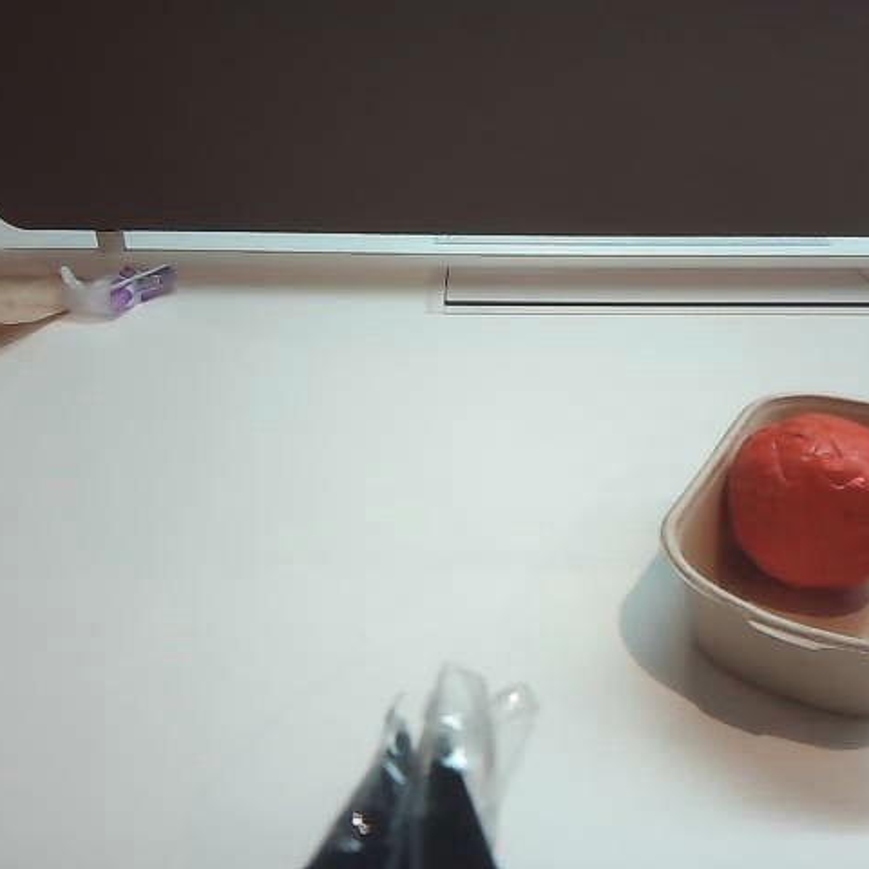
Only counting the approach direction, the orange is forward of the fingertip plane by 208mm.
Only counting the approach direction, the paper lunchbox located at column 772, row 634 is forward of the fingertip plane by 143mm.
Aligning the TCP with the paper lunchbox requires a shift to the right.
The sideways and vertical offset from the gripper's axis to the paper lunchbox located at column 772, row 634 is 99mm to the right and 110mm down.
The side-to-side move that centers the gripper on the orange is 134mm to the right.
